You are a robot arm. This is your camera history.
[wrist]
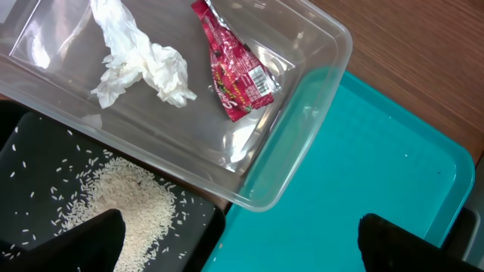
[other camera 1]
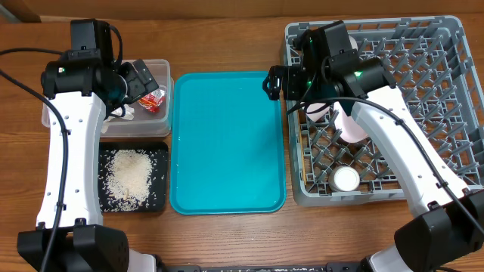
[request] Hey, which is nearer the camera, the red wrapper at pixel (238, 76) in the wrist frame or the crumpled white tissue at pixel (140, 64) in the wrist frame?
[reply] The crumpled white tissue is in front.
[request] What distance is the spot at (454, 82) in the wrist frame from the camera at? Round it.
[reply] 36 cm or so.
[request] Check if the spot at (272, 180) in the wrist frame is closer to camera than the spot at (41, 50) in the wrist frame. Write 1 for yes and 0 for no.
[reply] 1
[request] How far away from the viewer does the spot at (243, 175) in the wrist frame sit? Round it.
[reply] The camera is 32 cm from the spot at (243, 175) in the wrist frame.
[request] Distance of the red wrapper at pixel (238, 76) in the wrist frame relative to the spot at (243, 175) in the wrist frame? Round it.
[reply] Estimated: 12 cm.
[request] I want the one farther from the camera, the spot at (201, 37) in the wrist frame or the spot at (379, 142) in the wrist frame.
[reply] That would be the spot at (379, 142) in the wrist frame.
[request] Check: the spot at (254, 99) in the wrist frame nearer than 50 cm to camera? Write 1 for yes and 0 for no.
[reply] 1
